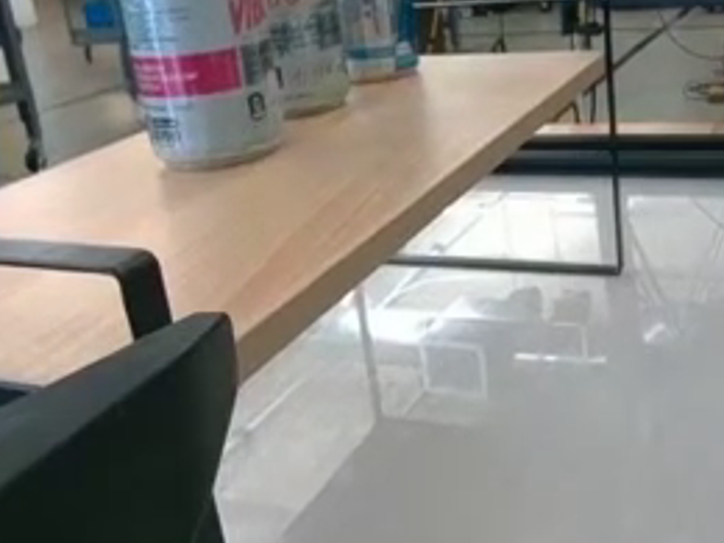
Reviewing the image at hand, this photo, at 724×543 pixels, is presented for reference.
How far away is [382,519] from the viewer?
16.43 inches

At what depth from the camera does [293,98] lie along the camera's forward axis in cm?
43.7

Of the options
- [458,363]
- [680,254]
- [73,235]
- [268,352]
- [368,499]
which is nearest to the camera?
[268,352]

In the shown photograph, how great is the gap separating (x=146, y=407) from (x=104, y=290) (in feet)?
0.652

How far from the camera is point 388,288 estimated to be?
2.127 feet

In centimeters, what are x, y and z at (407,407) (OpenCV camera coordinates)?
(2.7, 7.3, 49.8)

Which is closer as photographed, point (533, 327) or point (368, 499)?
point (368, 499)

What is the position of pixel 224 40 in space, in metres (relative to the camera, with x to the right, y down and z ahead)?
(-0.054, -0.093, 0.369)

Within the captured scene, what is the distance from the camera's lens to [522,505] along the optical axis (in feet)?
1.336

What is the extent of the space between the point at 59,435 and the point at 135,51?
32.3 cm

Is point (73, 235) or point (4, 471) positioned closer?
point (4, 471)

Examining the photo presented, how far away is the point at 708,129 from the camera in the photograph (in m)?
0.798

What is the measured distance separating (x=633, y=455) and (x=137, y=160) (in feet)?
0.870

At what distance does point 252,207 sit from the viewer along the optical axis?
0.335 m

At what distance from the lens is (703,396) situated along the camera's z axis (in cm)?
45.0

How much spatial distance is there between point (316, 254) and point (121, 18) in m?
0.161

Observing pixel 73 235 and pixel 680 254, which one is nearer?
pixel 73 235

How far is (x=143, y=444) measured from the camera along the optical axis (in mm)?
88

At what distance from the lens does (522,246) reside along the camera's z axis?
26.32 inches

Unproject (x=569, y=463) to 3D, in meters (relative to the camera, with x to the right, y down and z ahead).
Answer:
(0.099, 0.091, 0.426)

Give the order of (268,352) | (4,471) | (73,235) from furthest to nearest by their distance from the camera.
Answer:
(73,235) > (268,352) > (4,471)

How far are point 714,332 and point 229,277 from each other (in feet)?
1.106

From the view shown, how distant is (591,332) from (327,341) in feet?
0.548
